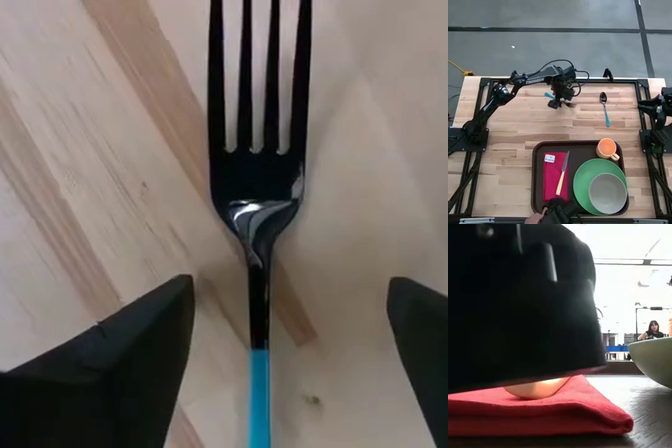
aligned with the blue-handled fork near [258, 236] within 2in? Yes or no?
yes
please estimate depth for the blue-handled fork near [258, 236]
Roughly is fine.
about 4in
